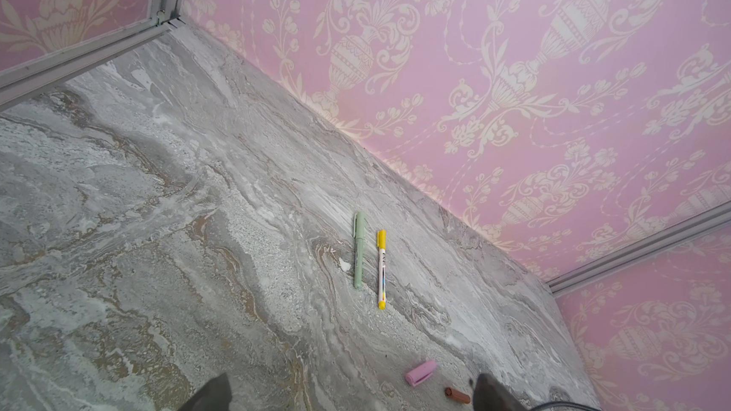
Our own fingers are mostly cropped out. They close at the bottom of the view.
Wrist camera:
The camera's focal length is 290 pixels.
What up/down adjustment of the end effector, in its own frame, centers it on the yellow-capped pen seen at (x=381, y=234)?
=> 5.7 inches down.
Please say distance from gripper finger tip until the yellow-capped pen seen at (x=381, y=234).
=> 16.0 inches.
